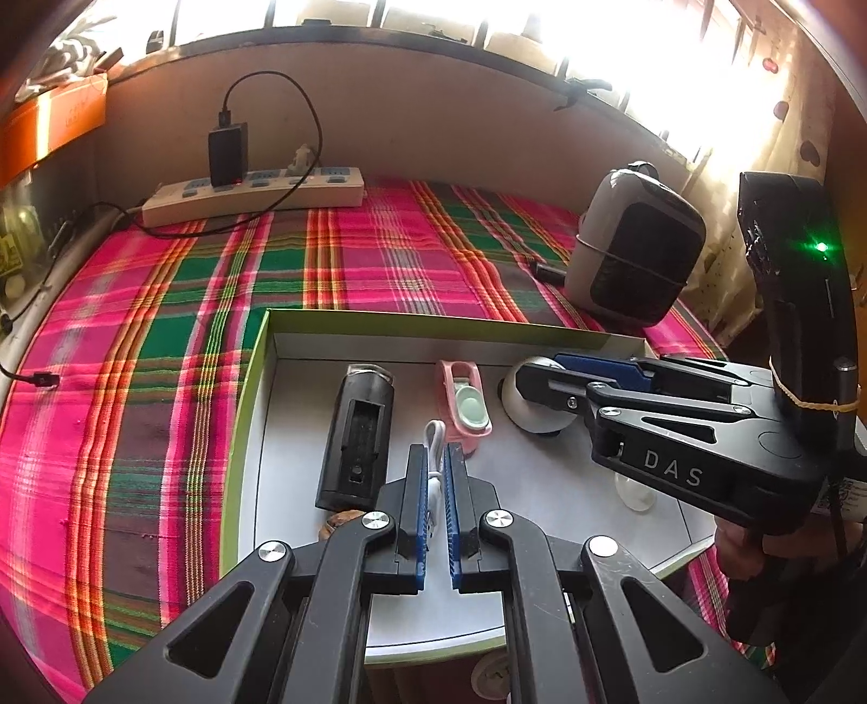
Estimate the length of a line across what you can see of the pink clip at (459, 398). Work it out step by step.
True size ≈ 4.5 cm
Edge pixels: (451, 362), (472, 451)
Size in pixels = √((472 - 451)² + (451 - 362)²) = 91 px
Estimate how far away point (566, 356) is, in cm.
17.5
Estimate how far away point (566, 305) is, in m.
0.273
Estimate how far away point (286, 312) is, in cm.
14.8
